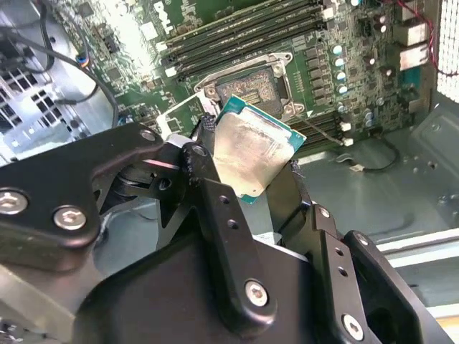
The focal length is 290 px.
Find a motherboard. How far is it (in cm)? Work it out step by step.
Location: (333, 66)
Edges: (97, 74), (420, 74)
Size in pixels = 420 - 97 = 323 px
Physical size: about 31.8 cm
Depth = focal length * physical size / size in pixels = 290 * 31.8 / 323 = 28.6 cm
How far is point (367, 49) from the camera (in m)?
0.268
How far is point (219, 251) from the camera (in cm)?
6.8
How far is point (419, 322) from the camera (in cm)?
8.1
